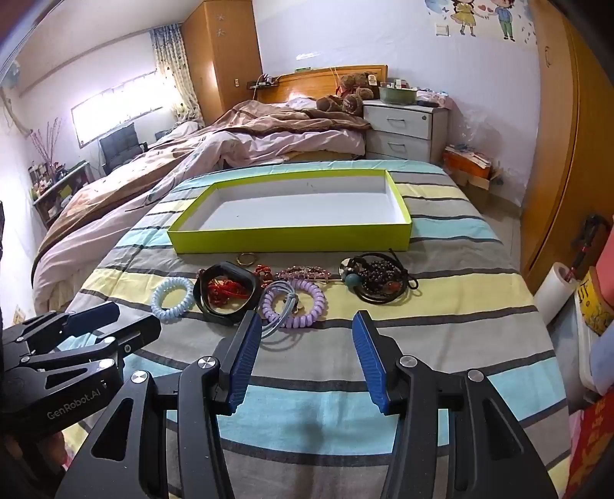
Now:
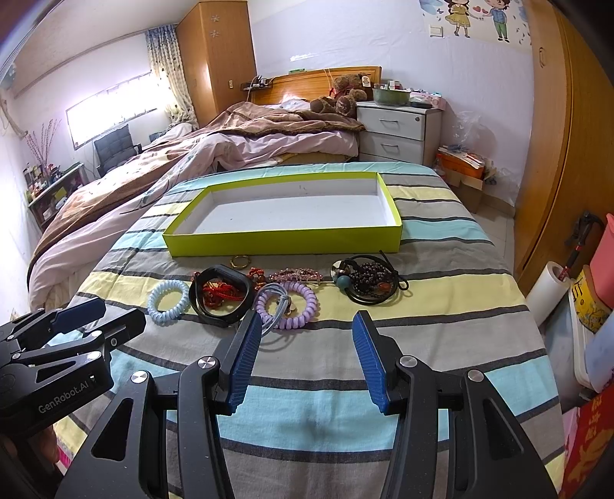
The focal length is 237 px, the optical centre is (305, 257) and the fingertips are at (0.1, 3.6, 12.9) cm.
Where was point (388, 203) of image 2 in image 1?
[397, 201]
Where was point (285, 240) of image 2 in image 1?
[292, 237]
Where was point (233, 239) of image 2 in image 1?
[240, 236]
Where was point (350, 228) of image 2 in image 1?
[359, 225]
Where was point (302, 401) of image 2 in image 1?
[310, 402]
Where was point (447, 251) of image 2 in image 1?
[457, 250]
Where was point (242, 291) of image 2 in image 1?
[248, 288]
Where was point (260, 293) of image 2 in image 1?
[267, 291]
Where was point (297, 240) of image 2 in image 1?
[305, 237]
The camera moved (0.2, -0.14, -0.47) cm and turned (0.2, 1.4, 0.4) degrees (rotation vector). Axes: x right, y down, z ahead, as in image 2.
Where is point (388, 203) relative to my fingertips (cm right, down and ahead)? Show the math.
Same point in image 1: (397, 201)
Lens distortion: small
With the camera's turn undone = (397, 201) rotated by (-0.2, -1.4, -0.4) degrees = (390, 202)
Disparity in x = 390 − 388 = 2 px, too small to triangulate
Depth ≈ 26.9 cm
Right of the camera ≈ 10.1 cm
Down from the camera ≈ -6.5 cm
Offset = (right, down, depth) − fingertips = (10.1, -6.5, 26.9) − (0.1, 3.6, 12.9) = (10.0, -10.1, 14.0) cm
Would the fingertips close on that exact spot? no
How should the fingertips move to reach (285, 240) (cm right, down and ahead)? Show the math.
Same point in image 1: (292, 237)
Lens distortion: small
With the camera's turn undone = (292, 237) rotated by (-0.2, -1.4, -0.4) degrees = (286, 238)
Disparity in y = 238 − 240 = -2 px, too small to triangulate
Depth ≈ 23.9 cm
Right of the camera = (x − centre x) × depth / focal length = (285 − 305) × 23.9 / 237 = -2.0 cm
Down from the camera = (y − centre y) × depth / focal length = (240 − 257) × 23.9 / 237 = -1.7 cm
Offset = (right, down, depth) − fingertips = (-2.0, -1.7, 23.9) − (0.1, 3.6, 12.9) = (-2.1, -5.3, 11.0) cm
Would the fingertips close on that exact spot? no
